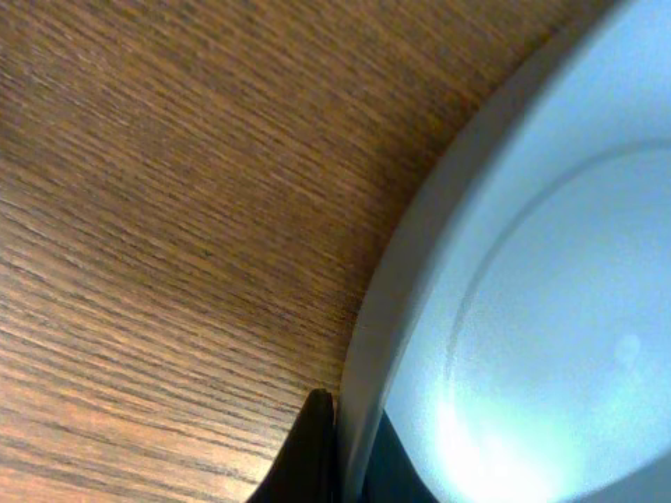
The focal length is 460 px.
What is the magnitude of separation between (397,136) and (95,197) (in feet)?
0.201

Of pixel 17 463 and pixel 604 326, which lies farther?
pixel 604 326

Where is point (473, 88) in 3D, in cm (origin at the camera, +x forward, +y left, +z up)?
(9.9, -3.0, 3.6)

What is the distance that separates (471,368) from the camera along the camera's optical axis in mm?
110

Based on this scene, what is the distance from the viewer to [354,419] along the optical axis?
3.06 inches

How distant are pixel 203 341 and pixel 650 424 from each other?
5.42 inches

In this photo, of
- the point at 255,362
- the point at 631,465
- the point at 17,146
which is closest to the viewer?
the point at 17,146

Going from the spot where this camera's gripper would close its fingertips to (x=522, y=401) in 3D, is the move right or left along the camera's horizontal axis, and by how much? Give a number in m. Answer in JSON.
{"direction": "right", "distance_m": 0.048}

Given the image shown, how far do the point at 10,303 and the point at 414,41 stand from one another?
95mm

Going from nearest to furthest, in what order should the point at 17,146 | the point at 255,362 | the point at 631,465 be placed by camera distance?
the point at 17,146 < the point at 255,362 < the point at 631,465

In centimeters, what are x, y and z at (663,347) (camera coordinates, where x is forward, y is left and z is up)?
(12.9, -9.6, -2.8)

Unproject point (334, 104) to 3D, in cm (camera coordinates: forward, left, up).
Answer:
(9.3, 0.0, 3.0)

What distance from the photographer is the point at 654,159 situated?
10.8cm

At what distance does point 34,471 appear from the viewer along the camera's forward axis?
97 millimetres

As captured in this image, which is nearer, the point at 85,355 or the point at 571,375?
the point at 85,355

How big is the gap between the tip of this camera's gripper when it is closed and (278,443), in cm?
2.5

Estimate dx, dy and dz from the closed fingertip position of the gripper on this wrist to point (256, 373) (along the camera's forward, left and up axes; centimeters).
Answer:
(0.9, 2.0, 0.6)

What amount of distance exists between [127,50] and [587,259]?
11.1 centimetres

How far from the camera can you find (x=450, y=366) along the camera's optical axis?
0.108 meters

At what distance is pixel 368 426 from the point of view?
0.243 ft

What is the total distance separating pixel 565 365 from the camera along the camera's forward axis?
11.9cm

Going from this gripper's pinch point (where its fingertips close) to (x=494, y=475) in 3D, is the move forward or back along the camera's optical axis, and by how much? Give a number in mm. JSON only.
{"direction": "forward", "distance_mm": 28}

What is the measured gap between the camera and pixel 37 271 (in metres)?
0.088

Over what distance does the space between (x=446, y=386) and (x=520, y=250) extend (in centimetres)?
3.7

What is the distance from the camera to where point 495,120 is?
95 millimetres
